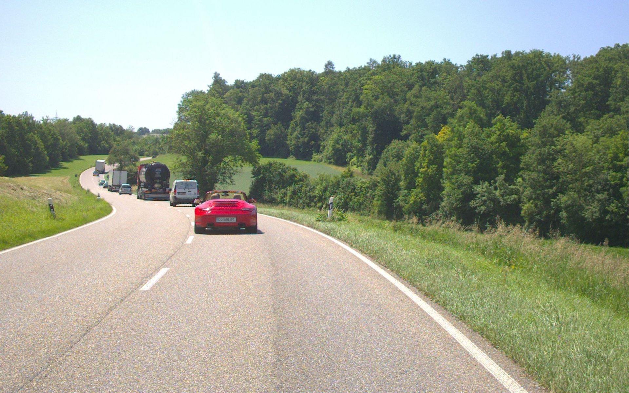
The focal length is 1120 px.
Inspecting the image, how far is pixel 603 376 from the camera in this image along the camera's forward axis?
312 inches

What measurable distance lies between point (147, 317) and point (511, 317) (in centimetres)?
400

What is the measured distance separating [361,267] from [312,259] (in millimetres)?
2147

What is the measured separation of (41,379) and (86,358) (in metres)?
1.00

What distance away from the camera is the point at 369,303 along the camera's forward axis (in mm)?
14013

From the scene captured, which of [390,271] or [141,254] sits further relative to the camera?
[141,254]

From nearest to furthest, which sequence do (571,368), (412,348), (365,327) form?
1. (571,368)
2. (412,348)
3. (365,327)

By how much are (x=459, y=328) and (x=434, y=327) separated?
0.83 feet

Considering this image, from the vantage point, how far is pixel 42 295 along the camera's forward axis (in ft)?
48.8

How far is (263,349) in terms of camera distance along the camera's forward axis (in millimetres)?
10037

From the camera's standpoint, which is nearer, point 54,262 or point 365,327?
point 365,327

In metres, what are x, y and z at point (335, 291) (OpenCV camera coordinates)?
(0.32, 1.35, 15.48)

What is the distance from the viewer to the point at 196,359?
9508mm

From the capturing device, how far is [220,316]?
12.6m

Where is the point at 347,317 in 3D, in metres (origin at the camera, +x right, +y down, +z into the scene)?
(0.39, 1.39, 12.57)

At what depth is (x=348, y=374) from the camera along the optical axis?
8.86 metres

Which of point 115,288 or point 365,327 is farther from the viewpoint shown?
point 115,288

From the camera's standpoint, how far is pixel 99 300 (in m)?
14.2

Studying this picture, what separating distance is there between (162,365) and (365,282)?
26.1 feet

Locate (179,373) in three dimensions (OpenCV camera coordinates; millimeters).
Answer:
(-1037, 1401, 8747)

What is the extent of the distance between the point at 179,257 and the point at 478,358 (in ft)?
42.5

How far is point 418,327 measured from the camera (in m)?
11.7

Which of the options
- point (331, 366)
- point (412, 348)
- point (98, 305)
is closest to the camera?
point (331, 366)
